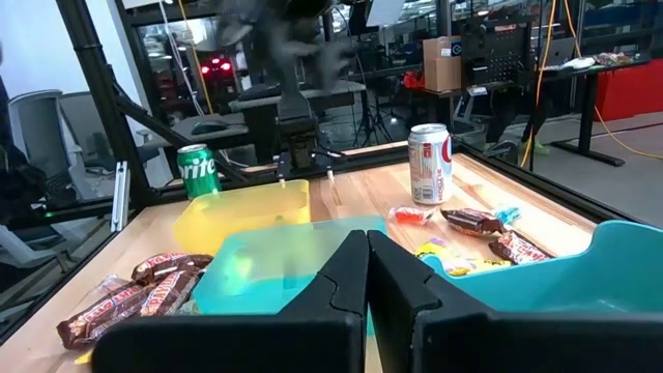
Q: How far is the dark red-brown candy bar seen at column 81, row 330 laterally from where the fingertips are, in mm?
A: Left by 267 mm
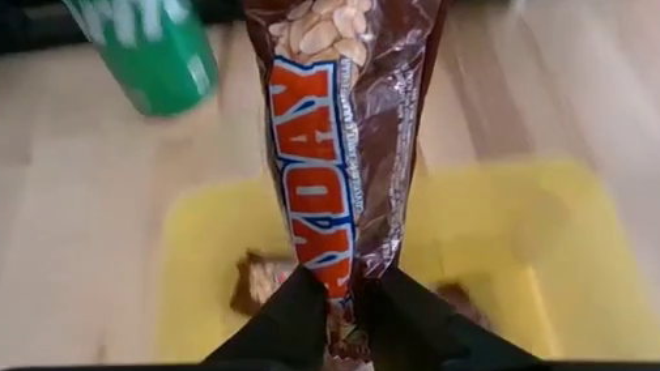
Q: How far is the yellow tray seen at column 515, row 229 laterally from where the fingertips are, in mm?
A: Right by 92 mm
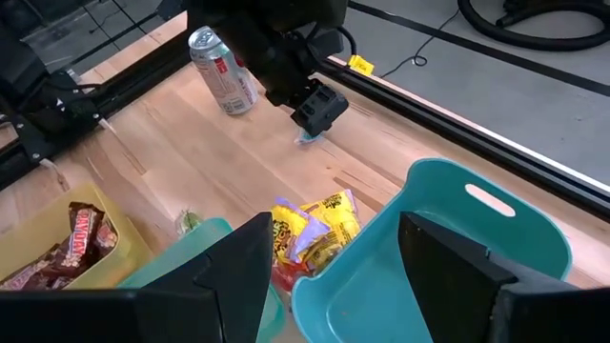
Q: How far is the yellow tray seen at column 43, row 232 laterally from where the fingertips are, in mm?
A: Left by 345 mm
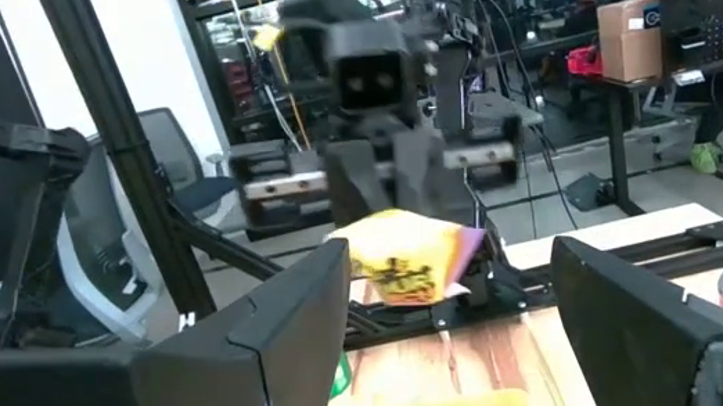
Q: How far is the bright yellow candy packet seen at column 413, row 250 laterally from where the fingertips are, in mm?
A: Left by 11 mm
